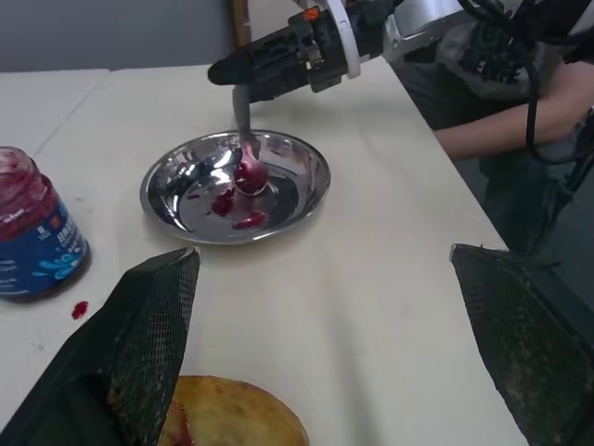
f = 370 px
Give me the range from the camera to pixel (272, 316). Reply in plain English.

The estimated depth of pixel (272, 316) from the camera is 8.5 inches.

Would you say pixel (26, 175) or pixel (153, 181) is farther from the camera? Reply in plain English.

Comparing pixel (153, 181) and pixel (26, 175), the more distant object is pixel (153, 181).

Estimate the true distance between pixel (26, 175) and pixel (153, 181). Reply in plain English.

The Euclidean distance from pixel (26, 175) to pixel (153, 181) measures 3.5 inches.

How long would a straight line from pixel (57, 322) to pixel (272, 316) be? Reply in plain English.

The vector from pixel (57, 322) to pixel (272, 316) has a length of 5.1 inches.

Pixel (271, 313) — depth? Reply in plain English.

Along the camera's viewing axis, pixel (271, 313) is 8.5 inches out.

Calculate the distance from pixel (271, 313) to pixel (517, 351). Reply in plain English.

The Euclidean distance from pixel (271, 313) to pixel (517, 351) measures 6.2 inches.

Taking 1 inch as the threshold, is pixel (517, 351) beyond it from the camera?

yes

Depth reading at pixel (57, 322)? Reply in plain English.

Relative to the camera, pixel (57, 322) sits at a depth of 8.6 inches.

